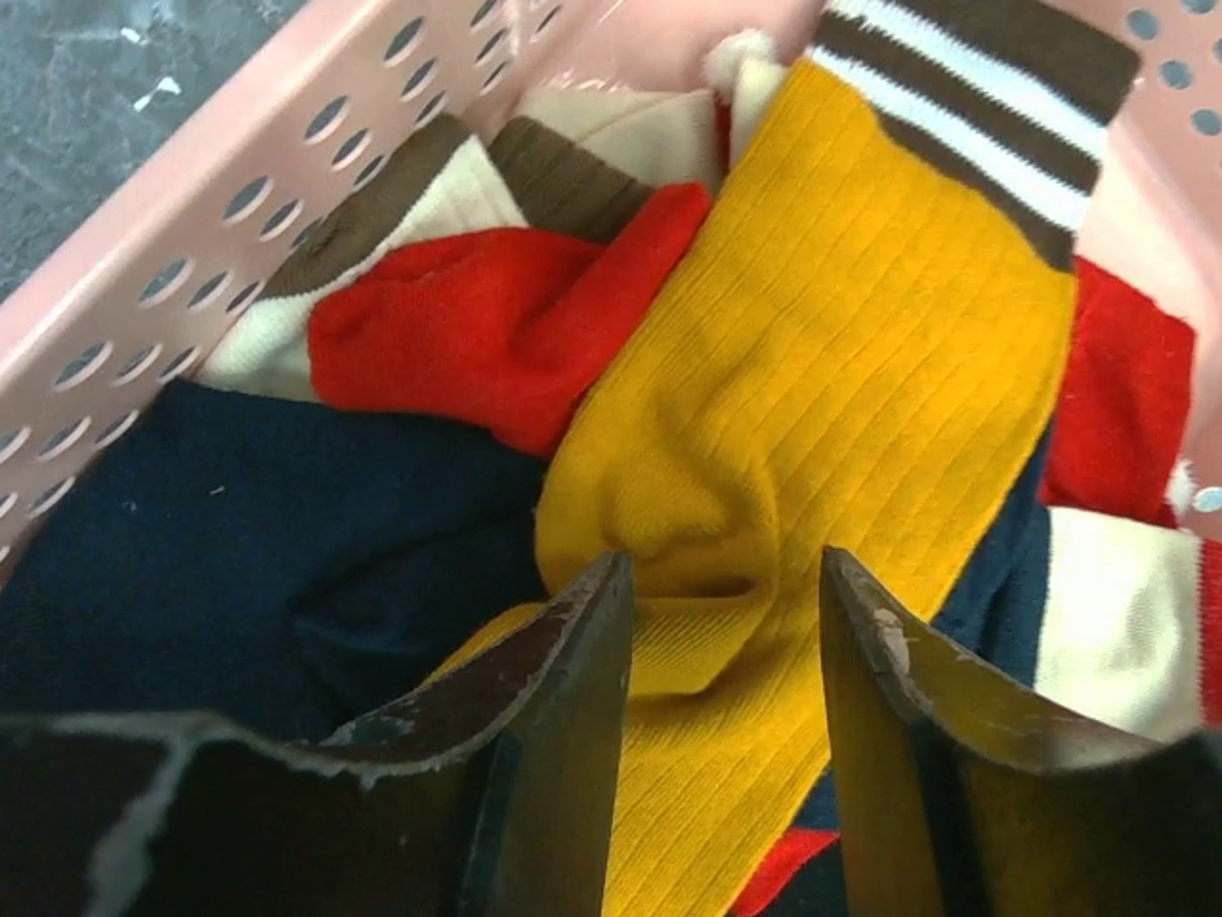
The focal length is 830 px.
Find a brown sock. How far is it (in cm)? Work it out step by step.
Pixel: (577, 199)
Edge pixels: (536, 226), (581, 150)
Apparent span = sqrt((581 - 536)**2 + (226 - 150)**2) = 88 px
Actual span ~ 1.7 cm
Depth = focal length * actual span / apparent span = 830 * 1.7 / 88 = 16.0 cm
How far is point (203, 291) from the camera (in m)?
0.121
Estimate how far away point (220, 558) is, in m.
0.143
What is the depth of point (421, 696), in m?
0.084
